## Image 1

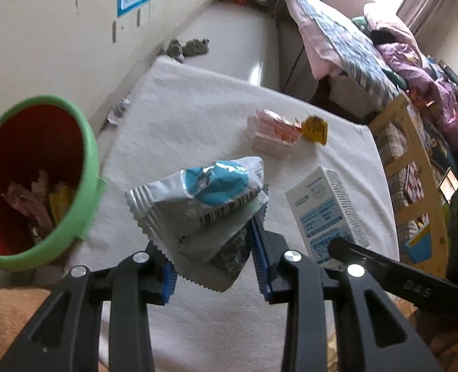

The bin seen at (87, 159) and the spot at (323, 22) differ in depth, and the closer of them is the bin seen at (87, 159).
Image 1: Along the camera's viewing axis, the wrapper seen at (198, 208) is 83 mm out.
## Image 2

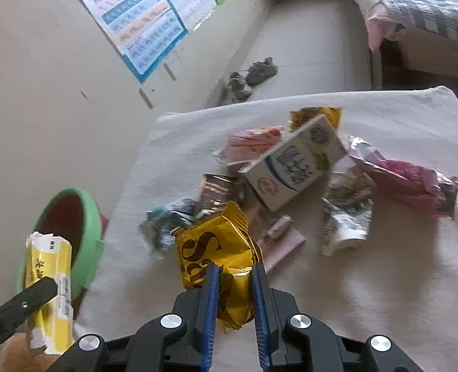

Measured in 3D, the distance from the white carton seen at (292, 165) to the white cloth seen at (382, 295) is 155 mm.
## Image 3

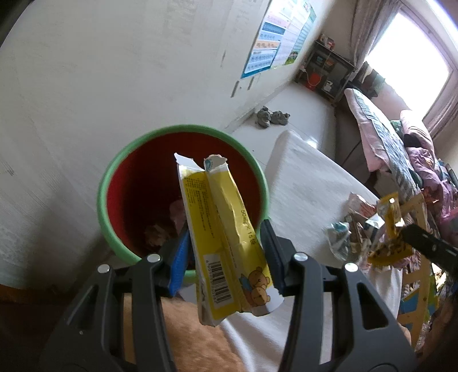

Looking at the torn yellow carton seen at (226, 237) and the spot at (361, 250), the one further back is the spot at (361, 250).
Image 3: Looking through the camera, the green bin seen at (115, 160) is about 220 mm away.
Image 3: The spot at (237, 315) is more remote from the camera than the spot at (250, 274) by 83 mm.
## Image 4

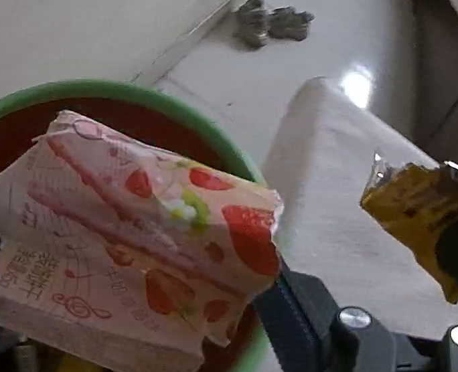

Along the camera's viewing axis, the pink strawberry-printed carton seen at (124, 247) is 106 mm out.
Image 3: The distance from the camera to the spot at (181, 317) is 126 mm.
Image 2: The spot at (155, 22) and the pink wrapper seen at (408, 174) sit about 970 mm from each other.
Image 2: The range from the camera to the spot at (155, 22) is 825 mm.
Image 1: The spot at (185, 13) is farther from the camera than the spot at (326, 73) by 472 mm.
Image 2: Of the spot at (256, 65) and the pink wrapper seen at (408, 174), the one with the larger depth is the spot at (256, 65).
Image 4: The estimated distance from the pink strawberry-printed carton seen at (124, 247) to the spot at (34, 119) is 206 mm.
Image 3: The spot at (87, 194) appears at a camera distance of 303 mm.
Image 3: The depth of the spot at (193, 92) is 456 mm.
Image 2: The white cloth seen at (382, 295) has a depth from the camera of 193 mm.
